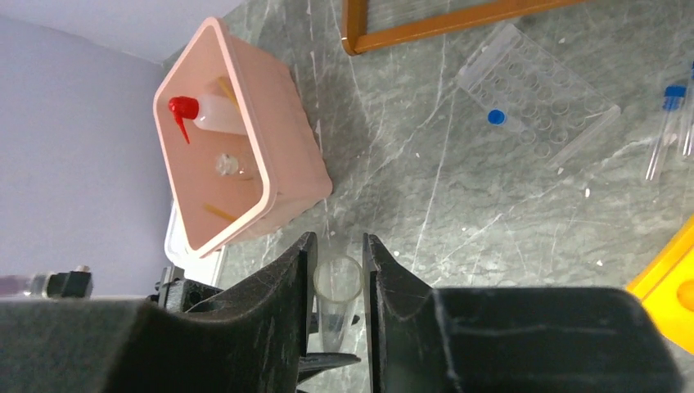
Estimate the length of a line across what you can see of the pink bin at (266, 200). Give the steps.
Actual size ≈ 23.0 cm
Edges: (163, 152), (300, 104)
Size in the image = √((300 − 163)² + (152 − 104)²) = 145 px
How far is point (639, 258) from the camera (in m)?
0.32
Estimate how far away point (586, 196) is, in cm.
34.1
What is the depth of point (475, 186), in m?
0.41
